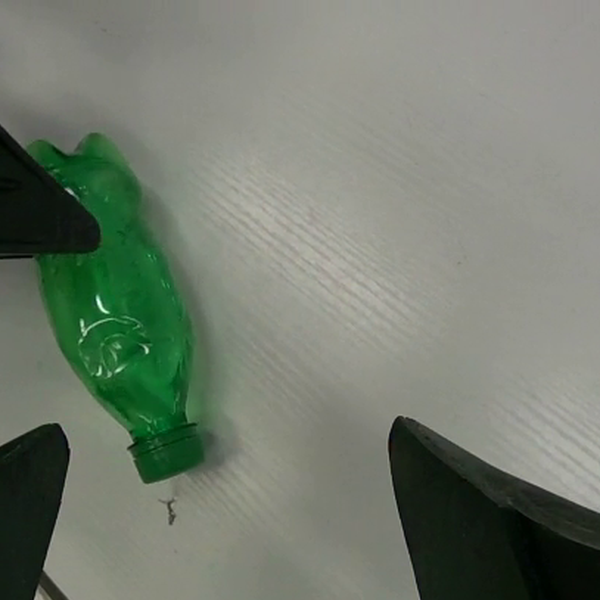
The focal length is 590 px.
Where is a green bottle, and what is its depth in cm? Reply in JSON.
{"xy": [120, 332], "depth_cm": 25.5}
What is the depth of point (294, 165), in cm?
28.2
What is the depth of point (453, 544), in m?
0.103
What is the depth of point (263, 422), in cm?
27.2
